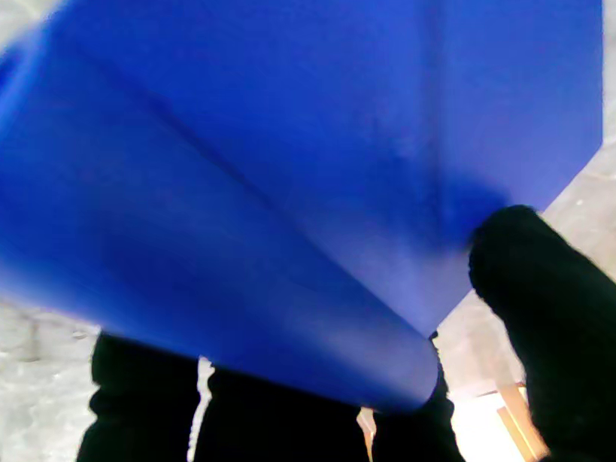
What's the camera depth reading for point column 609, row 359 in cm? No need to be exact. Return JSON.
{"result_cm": 5}
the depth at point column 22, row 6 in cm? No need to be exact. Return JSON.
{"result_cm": 7}
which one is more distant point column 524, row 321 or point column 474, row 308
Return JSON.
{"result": "point column 474, row 308"}
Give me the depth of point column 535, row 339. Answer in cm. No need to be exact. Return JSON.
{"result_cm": 6}
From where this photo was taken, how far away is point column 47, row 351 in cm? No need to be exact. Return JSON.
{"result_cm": 15}
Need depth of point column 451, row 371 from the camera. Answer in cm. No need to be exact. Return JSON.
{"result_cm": 28}
